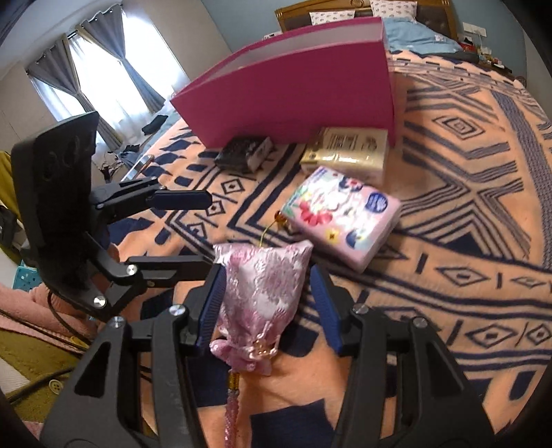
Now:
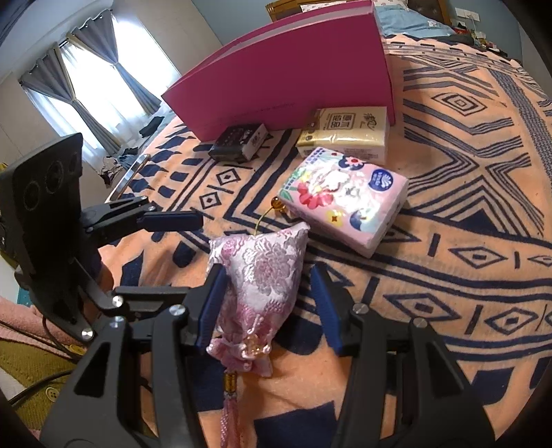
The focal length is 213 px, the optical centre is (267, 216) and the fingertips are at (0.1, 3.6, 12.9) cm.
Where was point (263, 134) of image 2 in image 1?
[268, 147]
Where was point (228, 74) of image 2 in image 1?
[238, 87]
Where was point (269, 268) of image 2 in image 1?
[278, 280]
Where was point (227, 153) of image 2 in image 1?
[232, 163]
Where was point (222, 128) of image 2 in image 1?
[228, 137]
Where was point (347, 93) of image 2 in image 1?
[351, 114]
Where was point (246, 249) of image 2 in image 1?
[257, 260]
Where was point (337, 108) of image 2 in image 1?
[340, 128]
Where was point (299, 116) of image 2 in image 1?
[304, 131]
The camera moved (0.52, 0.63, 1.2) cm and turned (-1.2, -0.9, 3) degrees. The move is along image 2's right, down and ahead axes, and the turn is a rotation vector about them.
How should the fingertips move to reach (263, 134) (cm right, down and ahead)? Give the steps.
Match in image 1: (268, 147)
Lens distortion: small
Without the rotation = (268, 147) rotated by (1.2, 0.9, -3) degrees = (268, 142)
Parallax in y = 142 - 134 = 8 px, too small to triangulate
Depth by eye ≈ 22.7 cm
Right of the camera ≈ -0.5 cm
Down from the camera ≈ -9.2 cm
Offset = (right, down, depth) - fingertips = (-0.5, -9.2, 22.7) - (0.1, 3.6, 12.9) = (-0.6, -12.8, 9.8) cm
Between the fingers? no
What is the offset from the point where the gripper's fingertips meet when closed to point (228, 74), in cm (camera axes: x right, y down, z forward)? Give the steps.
Match in image 1: (238, 87)
Lens distortion: too large to triangulate
Depth by eye ≈ 18.0 cm
Right of the camera ≈ -4.0 cm
Down from the camera ≈ -14.5 cm
Offset = (right, down, depth) - fingertips = (-4.0, -14.5, 18.0) - (0.1, 3.6, 12.9) = (-4.1, -18.1, 5.1) cm
Between the fingers? no
